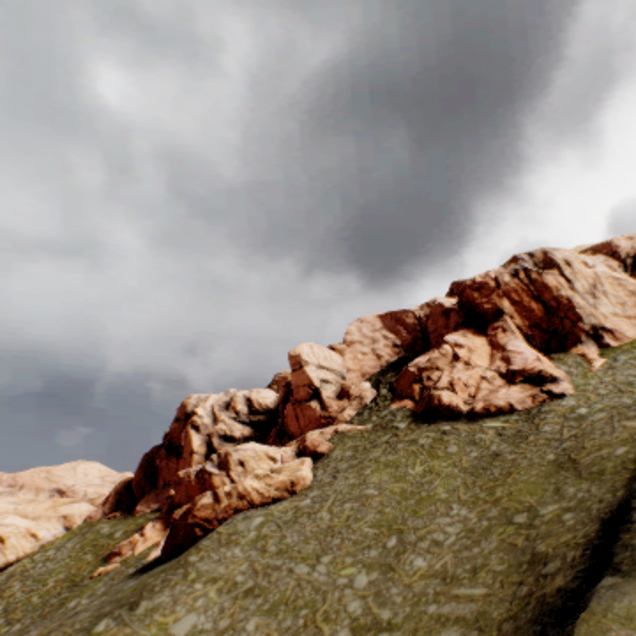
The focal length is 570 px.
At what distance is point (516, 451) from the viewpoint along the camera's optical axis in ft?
114

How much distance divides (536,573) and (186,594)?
18.6 metres

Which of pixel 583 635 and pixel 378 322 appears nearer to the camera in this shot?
pixel 583 635

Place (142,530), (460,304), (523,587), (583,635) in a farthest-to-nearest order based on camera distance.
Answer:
(460,304), (142,530), (523,587), (583,635)

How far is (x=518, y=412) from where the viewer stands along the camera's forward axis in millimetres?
40802

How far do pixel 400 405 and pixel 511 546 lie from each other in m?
24.2

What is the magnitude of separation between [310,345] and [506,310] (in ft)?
64.7

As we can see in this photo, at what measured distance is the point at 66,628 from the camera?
31880mm

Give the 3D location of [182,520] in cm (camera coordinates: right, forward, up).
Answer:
(-902, 3847, -1392)

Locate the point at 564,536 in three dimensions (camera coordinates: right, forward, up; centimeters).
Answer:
(1057, 2189, -935)

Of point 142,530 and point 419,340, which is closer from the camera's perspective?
point 142,530

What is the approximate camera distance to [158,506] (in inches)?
2273

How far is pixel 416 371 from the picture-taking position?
4885cm

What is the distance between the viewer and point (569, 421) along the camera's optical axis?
3580cm

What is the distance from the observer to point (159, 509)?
57019 millimetres

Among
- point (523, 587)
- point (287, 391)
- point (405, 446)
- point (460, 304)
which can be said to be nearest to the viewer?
point (523, 587)

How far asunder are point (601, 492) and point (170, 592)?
22.9 m

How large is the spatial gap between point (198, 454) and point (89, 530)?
44.1 feet

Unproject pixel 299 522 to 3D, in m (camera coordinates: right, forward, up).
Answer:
(-1.09, 33.77, -12.64)

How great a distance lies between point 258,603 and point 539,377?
27069mm

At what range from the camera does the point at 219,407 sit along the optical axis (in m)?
63.3

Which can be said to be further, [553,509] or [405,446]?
[405,446]

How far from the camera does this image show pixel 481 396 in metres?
43.1
